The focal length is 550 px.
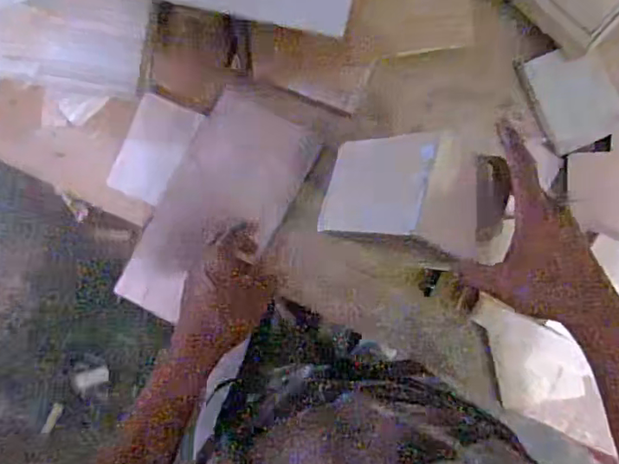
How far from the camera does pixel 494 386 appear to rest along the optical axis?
593 mm

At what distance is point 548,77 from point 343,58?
0.22 metres

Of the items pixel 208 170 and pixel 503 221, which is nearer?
pixel 503 221

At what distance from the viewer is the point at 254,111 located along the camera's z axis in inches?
24.30

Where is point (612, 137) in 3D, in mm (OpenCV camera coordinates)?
(318, -100, 577)

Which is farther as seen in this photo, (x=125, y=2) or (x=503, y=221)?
(x=125, y=2)

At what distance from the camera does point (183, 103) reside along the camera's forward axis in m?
0.61

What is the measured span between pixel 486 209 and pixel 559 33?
242 mm

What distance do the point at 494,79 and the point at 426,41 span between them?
0.281 feet

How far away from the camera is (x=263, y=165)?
24.67 inches

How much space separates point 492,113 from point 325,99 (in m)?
0.18

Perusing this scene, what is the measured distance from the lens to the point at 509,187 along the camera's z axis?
45.4 centimetres

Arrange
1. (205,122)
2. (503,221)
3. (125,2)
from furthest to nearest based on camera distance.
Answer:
(205,122)
(125,2)
(503,221)

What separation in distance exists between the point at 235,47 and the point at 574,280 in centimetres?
41.1

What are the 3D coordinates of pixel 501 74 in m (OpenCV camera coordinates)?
(0.209, -0.171, 0.597)

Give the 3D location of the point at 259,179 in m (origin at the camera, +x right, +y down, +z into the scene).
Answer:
(-0.057, -0.060, 0.627)

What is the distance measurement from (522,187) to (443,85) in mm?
210

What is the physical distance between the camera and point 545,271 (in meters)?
0.43

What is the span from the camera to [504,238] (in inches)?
17.89

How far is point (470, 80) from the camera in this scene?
605 mm

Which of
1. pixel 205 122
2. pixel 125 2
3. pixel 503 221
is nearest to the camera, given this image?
pixel 503 221

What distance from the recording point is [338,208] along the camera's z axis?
530 millimetres

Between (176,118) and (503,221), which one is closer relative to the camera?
(503,221)
